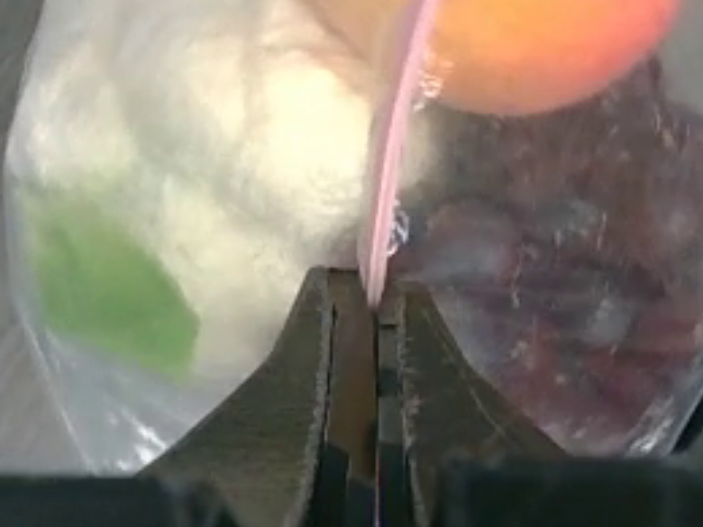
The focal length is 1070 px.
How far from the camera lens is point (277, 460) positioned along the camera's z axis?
0.277 ft

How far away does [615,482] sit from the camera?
0.115 ft

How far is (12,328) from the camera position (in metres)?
0.422

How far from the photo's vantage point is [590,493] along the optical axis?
0.114 ft

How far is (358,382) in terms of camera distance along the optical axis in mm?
105
